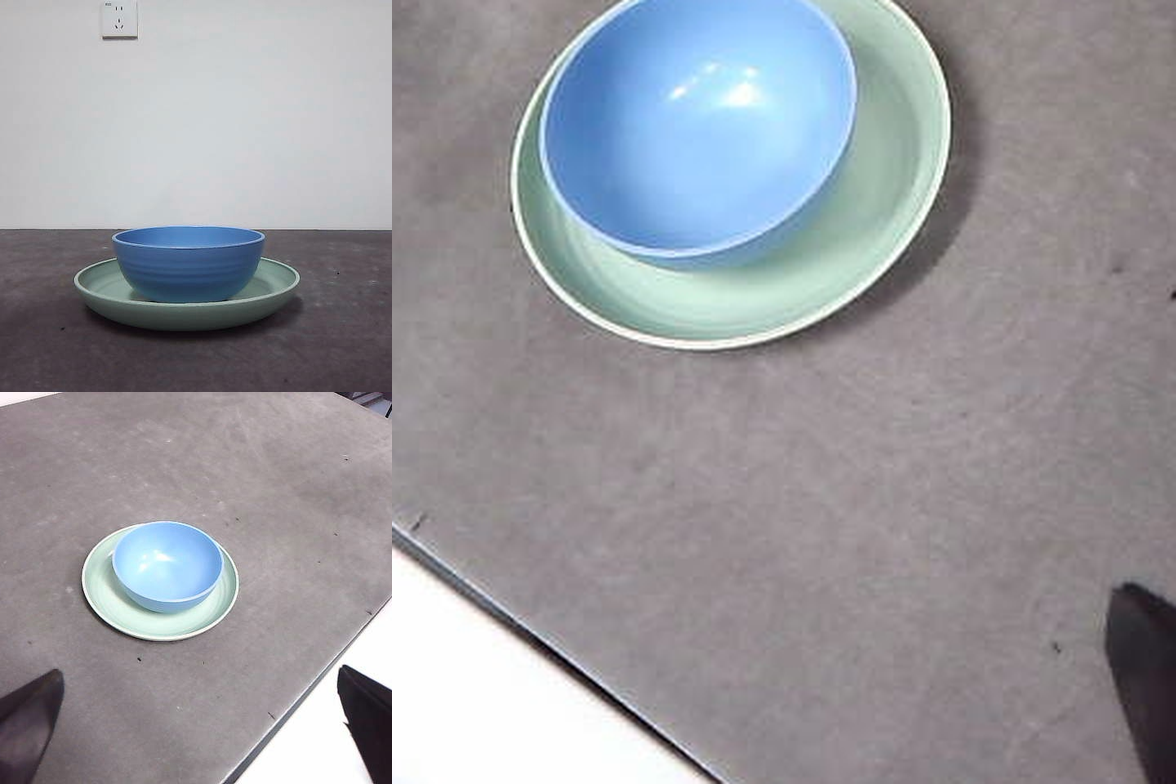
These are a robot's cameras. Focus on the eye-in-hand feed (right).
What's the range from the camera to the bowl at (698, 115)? 471 mm.
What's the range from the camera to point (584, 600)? 416 mm.
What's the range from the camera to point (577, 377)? 452 mm.
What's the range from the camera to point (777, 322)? 436 mm.
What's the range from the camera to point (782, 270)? 446 mm.
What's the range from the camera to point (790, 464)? 421 mm.
